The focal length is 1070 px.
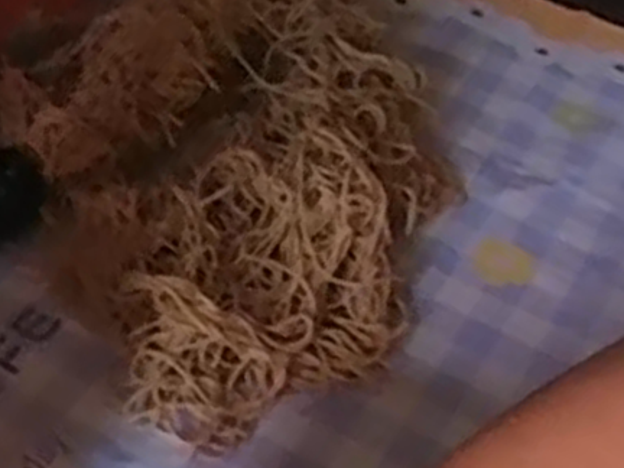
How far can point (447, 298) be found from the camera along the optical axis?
61.6 centimetres

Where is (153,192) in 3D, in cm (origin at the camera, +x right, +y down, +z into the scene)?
(-9.0, -2.3, 60.4)

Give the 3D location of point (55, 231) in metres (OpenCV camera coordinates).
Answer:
(-0.142, -0.001, 0.588)

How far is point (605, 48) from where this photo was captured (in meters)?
0.82

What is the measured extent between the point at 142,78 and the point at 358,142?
130mm

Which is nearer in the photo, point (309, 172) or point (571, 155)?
point (309, 172)

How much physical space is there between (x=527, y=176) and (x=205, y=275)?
25.9 centimetres

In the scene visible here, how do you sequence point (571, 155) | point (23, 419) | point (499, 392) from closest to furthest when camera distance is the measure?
point (23, 419) < point (499, 392) < point (571, 155)

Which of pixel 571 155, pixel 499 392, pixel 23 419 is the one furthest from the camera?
pixel 571 155

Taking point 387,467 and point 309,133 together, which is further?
point 309,133

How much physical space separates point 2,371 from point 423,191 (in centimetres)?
26.2

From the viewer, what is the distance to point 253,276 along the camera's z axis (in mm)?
560

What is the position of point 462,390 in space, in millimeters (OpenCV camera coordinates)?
(79, 82, 575)

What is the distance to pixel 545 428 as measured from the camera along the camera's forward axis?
1.009 ft

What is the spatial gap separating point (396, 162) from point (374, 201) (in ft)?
0.16

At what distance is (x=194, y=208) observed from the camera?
0.55 meters

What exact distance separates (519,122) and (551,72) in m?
0.07

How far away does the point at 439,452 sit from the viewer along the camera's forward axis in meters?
0.54

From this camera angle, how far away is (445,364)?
0.58m

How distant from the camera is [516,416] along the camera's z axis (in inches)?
12.58

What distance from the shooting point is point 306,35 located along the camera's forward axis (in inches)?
26.16

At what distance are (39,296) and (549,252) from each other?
30.7 centimetres

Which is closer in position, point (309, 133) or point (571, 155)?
point (309, 133)
